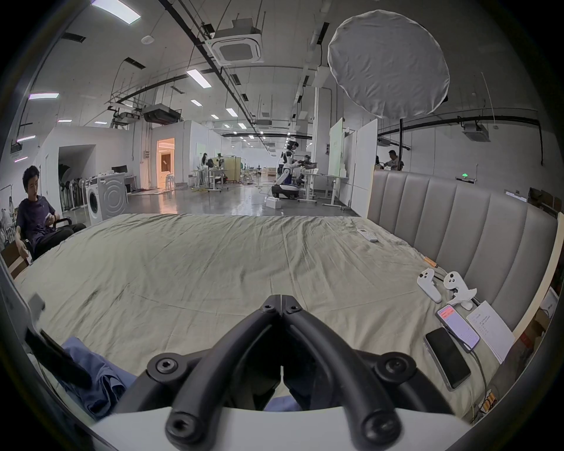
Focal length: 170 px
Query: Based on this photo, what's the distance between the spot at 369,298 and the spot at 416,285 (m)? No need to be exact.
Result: 0.2 m.
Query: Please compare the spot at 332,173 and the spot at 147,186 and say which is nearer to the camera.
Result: The spot at 332,173.
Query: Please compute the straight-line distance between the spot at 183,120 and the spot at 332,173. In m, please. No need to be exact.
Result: 6.9 m.
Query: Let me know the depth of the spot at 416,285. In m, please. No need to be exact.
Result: 0.4 m.
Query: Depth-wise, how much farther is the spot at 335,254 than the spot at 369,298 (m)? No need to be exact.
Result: 0.2 m.
